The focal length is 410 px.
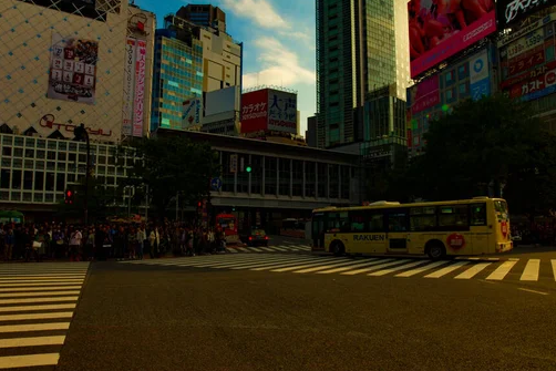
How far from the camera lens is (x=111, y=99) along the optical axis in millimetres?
58918

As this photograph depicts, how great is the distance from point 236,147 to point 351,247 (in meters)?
46.0

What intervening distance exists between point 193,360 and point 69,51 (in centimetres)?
6285

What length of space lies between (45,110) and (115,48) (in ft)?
44.7

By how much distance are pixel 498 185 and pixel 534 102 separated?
60.8ft

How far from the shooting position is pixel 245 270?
14841 millimetres

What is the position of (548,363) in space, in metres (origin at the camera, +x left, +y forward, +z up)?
(-2.85, 4.34, -1.88)

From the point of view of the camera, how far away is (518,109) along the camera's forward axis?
3407 cm

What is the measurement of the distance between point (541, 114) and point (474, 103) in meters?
16.8

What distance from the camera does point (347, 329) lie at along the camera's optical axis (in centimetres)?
583

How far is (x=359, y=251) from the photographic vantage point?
22.1 metres

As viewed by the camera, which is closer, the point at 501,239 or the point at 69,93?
the point at 501,239

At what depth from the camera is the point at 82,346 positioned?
5000mm

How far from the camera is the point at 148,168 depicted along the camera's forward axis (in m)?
31.6

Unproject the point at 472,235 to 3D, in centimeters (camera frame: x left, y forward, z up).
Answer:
(-847, 1809, -219)

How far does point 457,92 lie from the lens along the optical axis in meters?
61.2

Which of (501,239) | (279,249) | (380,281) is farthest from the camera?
(279,249)

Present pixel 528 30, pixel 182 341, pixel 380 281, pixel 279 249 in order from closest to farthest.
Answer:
pixel 182 341
pixel 380 281
pixel 279 249
pixel 528 30

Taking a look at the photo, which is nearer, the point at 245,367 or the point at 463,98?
the point at 245,367

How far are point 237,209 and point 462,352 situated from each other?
6331cm

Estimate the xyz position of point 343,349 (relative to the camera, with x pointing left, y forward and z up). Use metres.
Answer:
(-0.78, 4.86, -1.96)

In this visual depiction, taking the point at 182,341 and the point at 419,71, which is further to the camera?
the point at 419,71

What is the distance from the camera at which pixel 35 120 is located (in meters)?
53.8
